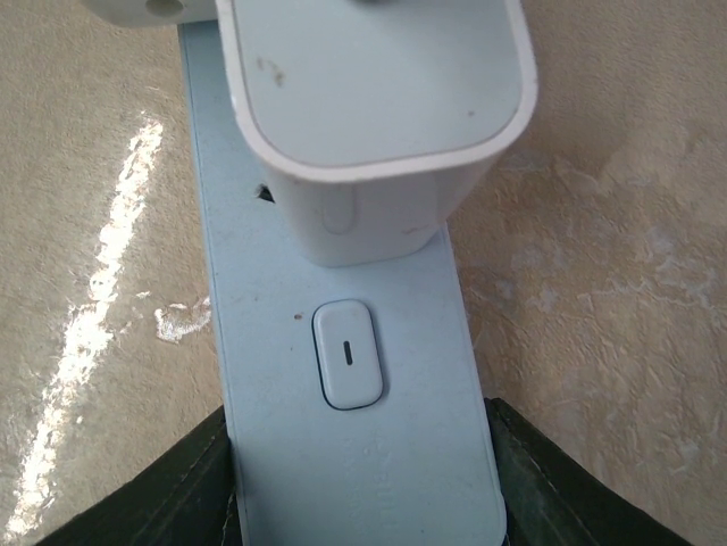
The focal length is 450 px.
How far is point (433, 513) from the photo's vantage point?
2.91 inches

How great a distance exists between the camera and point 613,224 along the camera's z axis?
0.11 metres

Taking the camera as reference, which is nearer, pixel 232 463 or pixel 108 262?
pixel 232 463

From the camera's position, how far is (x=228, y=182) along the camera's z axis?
0.08 metres

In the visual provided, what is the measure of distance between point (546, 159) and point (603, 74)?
0.03m

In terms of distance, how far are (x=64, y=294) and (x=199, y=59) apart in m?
0.06

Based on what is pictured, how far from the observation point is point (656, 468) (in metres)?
0.10

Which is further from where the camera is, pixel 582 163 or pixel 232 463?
pixel 582 163

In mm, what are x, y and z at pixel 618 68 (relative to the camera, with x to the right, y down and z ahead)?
(68, -54, 117)

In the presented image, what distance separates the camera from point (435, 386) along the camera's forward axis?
77 mm

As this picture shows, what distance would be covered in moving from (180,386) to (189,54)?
70 millimetres

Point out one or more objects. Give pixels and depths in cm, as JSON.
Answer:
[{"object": "blue strip", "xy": [244, 307], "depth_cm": 7.7}]

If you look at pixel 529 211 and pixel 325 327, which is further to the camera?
pixel 529 211

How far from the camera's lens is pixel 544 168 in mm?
112

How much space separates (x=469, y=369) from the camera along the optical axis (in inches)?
3.06

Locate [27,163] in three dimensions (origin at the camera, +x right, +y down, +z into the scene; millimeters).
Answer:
(-84, -27, 110)

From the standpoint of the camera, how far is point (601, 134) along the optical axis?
0.11m

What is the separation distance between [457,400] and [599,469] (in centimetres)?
4.9
